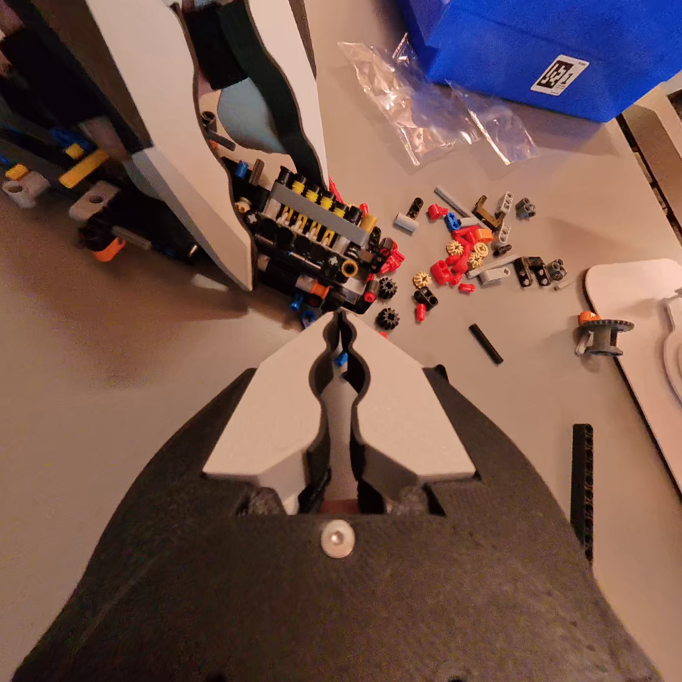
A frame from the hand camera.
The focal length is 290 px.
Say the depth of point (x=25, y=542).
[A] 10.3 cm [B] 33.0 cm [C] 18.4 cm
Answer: A
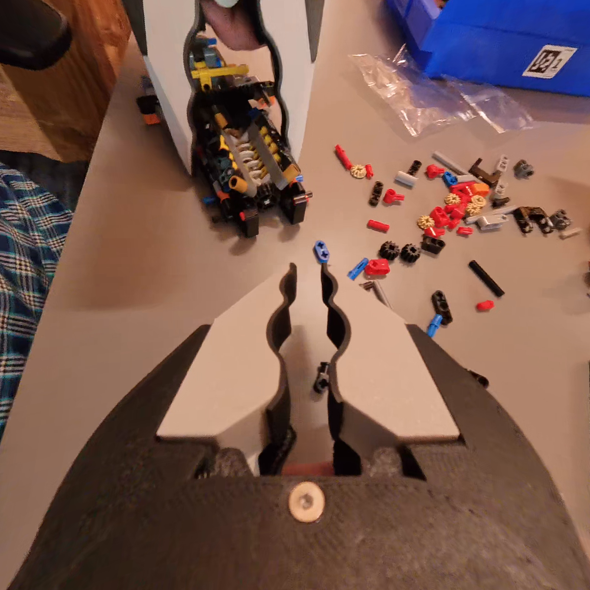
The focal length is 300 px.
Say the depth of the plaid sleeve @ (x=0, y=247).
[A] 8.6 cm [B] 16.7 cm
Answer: B
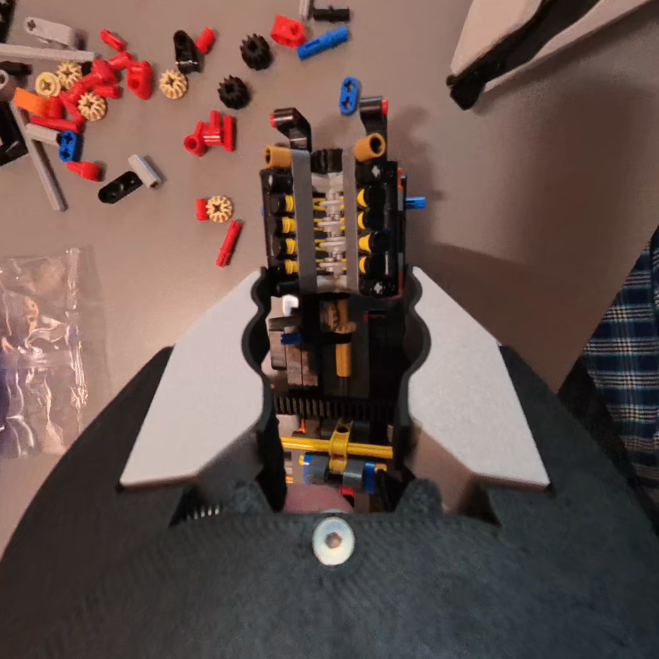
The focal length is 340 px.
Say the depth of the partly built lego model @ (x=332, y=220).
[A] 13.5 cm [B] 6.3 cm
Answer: A
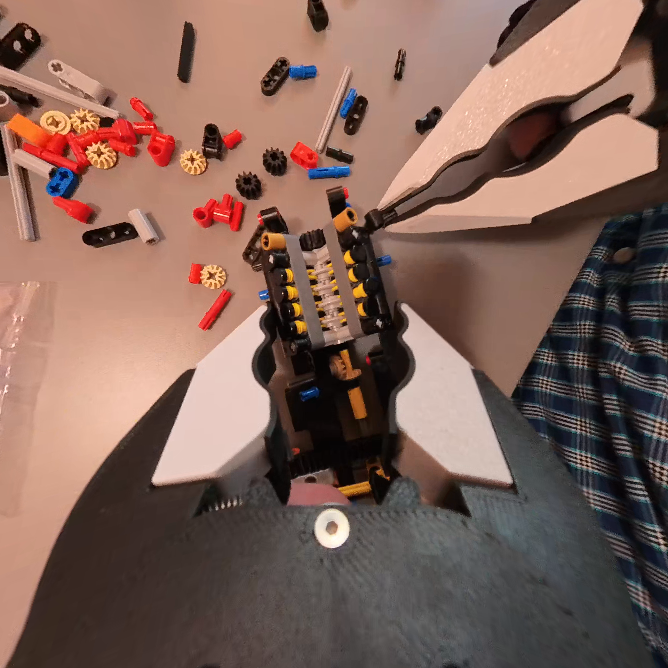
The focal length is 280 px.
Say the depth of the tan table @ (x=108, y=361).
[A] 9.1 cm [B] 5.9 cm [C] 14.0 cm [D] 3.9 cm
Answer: C
